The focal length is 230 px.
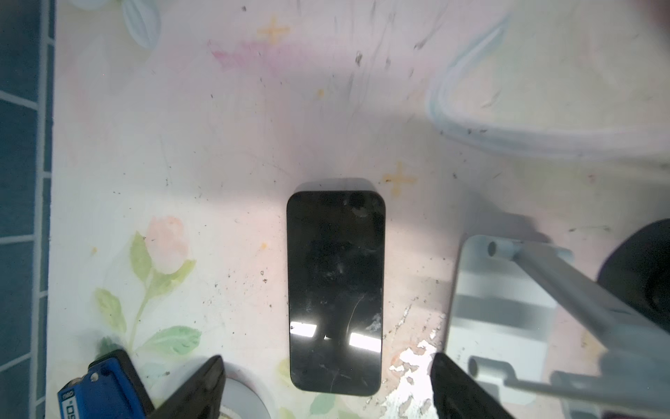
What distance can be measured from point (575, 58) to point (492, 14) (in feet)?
0.194

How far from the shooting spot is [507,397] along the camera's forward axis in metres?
0.175

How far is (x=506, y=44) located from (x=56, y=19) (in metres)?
0.343

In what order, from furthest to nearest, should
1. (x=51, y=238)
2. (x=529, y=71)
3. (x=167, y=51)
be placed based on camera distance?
(x=51, y=238)
(x=167, y=51)
(x=529, y=71)

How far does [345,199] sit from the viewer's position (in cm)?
16.8

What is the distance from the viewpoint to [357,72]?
16.9cm

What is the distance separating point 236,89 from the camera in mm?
180

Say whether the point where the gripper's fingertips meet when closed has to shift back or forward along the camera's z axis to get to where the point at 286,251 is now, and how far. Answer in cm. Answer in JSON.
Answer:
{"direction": "forward", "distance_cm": 9.4}

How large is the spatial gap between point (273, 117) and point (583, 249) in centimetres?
23.7

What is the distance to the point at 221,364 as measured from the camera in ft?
0.307

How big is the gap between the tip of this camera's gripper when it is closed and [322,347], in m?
0.096

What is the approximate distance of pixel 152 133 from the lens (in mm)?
191

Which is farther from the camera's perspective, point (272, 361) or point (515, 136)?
point (272, 361)

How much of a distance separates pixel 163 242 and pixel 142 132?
3.38 inches

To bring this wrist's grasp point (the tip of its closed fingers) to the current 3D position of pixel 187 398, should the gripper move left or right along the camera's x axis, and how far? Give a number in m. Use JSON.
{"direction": "left", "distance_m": 0.041}

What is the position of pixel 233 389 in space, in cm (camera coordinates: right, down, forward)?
(-7.6, 12.5, 19.6)

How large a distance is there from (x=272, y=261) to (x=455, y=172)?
0.151 metres

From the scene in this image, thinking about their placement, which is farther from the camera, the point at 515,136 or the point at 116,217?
the point at 116,217

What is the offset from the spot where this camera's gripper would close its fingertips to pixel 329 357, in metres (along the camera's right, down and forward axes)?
(0.004, 0.043, 0.089)

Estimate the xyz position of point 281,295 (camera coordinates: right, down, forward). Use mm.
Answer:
(-36, 51, 191)

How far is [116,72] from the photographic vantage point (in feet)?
0.624

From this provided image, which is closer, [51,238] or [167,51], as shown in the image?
[167,51]

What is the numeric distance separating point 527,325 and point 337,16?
0.800 feet

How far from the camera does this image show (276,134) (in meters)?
0.180

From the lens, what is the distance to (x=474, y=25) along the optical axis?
15.8 centimetres

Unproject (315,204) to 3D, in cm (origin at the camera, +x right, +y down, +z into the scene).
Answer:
(-0.7, -1.7, 17.2)

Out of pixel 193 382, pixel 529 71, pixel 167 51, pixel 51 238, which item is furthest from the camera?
pixel 51 238
